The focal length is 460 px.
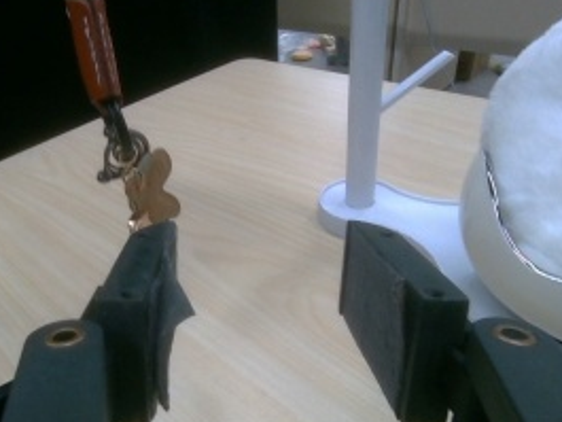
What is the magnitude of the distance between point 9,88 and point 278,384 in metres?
0.953

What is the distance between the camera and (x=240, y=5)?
4.552ft

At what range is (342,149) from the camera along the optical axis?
0.433 metres

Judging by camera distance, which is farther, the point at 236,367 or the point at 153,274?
the point at 236,367

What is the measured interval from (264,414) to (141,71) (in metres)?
1.242

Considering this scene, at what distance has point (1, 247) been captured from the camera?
332mm

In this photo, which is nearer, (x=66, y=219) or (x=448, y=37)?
(x=66, y=219)

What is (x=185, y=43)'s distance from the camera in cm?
139.4

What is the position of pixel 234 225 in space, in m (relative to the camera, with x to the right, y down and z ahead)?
(-0.036, 0.011, 0.344)

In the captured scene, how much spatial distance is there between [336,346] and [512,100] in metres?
0.144

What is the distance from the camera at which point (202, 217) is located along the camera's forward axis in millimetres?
354

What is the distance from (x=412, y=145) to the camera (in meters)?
0.434

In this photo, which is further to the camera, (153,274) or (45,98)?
(45,98)

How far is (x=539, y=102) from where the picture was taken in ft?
0.701

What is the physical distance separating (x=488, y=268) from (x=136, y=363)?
18.8 cm

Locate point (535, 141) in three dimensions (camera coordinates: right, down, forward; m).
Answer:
(0.106, -0.029, 0.212)

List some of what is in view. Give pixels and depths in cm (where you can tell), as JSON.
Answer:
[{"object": "little tan charm", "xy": [151, 187], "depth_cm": 18.8}, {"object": "metal ring", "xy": [119, 155]}, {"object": "brown leather strap", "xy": [92, 45], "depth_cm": 15.0}]

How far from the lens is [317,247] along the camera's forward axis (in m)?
0.320
